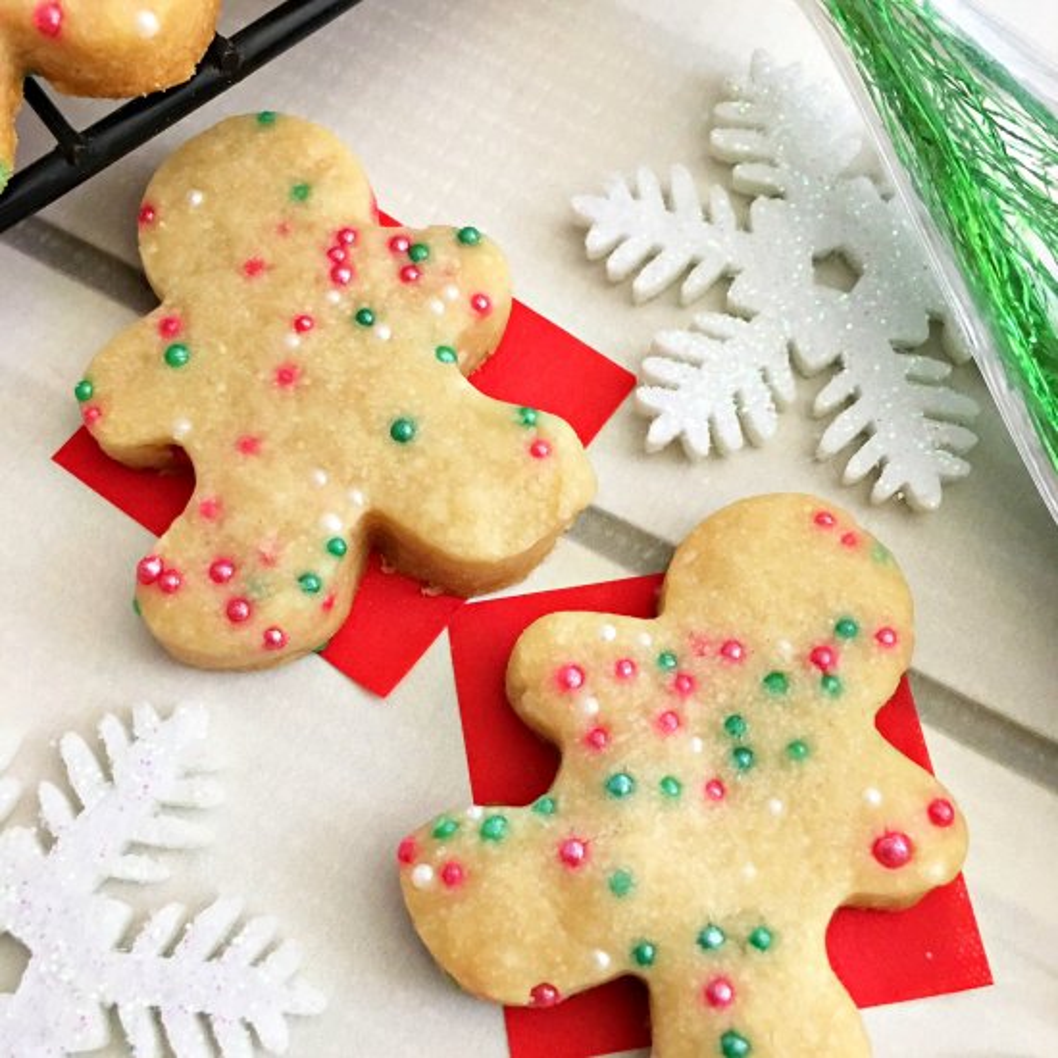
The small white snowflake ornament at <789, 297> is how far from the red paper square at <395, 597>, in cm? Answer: 6.1
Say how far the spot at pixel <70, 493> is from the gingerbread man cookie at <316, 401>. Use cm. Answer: 3.2
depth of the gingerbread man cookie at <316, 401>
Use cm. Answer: 26.5
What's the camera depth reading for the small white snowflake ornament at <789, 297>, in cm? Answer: 28.3
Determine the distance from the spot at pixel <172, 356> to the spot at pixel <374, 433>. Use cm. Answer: 2.5
